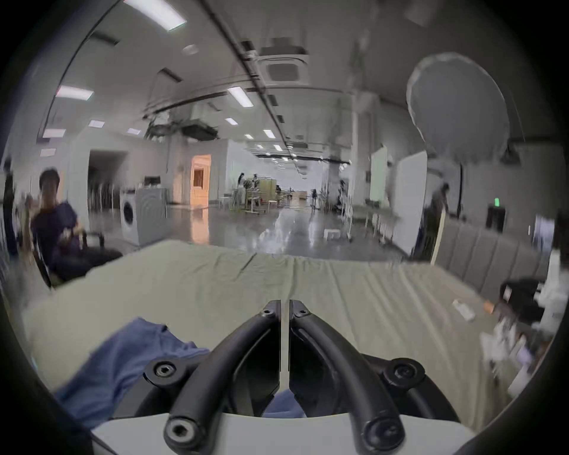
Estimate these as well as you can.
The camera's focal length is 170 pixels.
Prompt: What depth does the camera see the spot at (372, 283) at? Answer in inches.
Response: 27.8

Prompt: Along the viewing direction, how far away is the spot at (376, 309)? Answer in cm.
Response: 51.8

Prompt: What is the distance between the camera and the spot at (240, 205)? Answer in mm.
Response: 6449

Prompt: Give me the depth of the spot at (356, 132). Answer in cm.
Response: 501.2

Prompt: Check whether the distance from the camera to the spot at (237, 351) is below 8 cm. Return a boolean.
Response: true

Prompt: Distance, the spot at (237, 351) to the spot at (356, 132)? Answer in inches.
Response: 257.6

